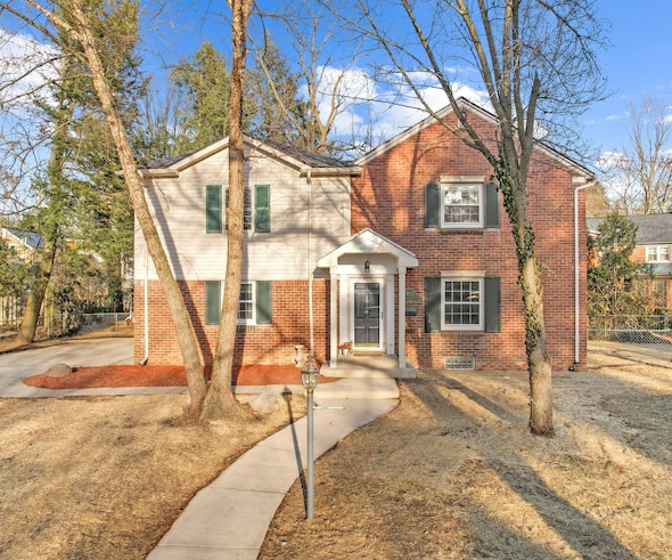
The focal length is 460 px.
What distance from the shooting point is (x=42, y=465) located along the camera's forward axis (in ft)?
18.1

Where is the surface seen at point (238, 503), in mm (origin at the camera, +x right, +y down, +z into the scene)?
(-974, 2231, 4623)

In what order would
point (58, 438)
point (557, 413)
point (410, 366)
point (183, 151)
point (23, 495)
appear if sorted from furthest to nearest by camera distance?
point (183, 151), point (410, 366), point (557, 413), point (58, 438), point (23, 495)

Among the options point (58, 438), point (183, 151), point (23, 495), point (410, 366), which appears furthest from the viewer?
point (183, 151)

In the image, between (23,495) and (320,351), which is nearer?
(23,495)

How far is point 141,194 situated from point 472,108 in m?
8.47

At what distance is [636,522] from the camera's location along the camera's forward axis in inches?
170

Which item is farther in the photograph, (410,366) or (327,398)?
(410,366)

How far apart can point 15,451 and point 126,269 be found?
19.6 metres

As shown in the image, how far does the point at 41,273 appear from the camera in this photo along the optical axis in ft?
56.5

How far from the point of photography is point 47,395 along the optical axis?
9.08 meters

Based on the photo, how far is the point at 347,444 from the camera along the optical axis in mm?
6390

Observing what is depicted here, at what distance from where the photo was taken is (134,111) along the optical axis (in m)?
15.6

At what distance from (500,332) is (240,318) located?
6.69 meters

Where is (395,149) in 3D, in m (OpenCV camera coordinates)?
(1.54, -3.35, 11.79)

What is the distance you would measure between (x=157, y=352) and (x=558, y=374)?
10.1 metres

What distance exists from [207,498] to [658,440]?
6140 mm

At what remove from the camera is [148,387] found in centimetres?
972

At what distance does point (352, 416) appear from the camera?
25.1 ft

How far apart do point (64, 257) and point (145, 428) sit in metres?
13.3

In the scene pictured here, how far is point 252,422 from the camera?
283 inches

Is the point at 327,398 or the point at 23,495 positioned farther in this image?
the point at 327,398

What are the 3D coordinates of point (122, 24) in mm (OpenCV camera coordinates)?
(-5158, -6168, 10940)
